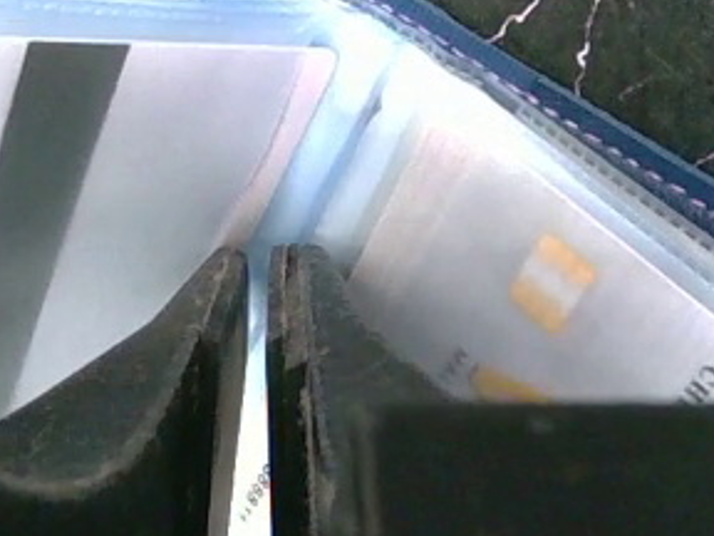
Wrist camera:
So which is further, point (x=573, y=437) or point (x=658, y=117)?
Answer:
point (x=658, y=117)
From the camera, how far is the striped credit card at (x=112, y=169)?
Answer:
approximately 11.4 centimetres
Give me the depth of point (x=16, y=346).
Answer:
approximately 12.0 centimetres
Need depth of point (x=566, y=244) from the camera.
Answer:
approximately 11.7 centimetres
